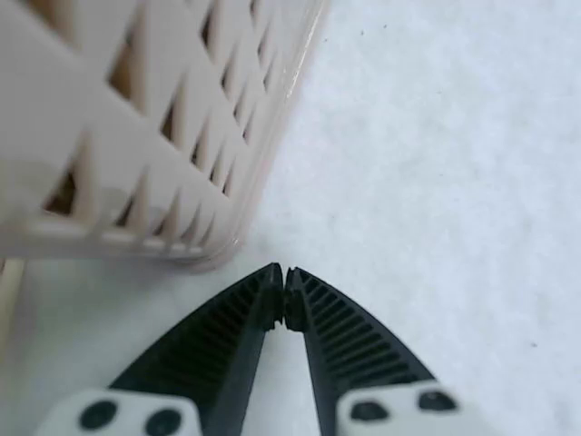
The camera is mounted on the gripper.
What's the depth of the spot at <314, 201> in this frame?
13.8 centimeters
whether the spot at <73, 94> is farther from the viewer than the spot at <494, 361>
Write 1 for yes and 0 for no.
0
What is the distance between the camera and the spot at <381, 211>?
13.9 centimeters
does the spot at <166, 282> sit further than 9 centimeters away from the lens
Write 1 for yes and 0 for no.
1
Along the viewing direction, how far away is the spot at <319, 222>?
13.8 centimeters
